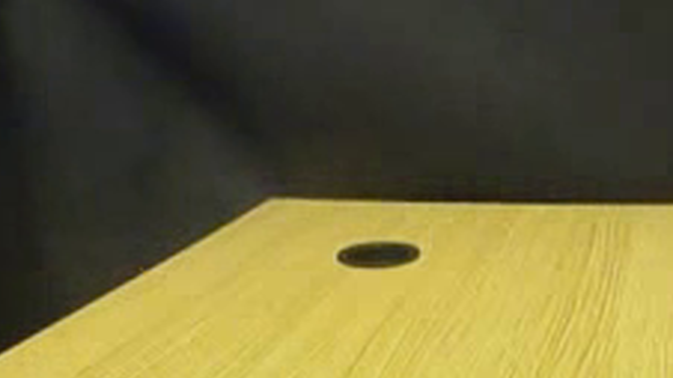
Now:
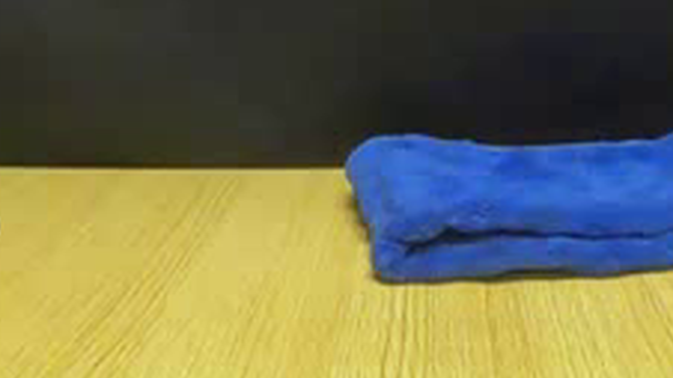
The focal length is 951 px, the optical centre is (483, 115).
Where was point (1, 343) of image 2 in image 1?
[480, 348]
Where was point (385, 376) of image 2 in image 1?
out of view
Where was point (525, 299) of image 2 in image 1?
out of view
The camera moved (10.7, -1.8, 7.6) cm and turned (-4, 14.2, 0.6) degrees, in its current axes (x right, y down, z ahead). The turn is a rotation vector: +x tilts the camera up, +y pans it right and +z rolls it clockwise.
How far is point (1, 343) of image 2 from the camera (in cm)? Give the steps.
Same point in image 1: (480, 348)
Lens distortion: too large to triangulate
Depth by eye ≈ 40.2 cm
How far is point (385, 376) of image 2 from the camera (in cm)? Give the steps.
Same point in image 1: out of view, so can't triangulate
Depth by eye ≈ 39.6 cm
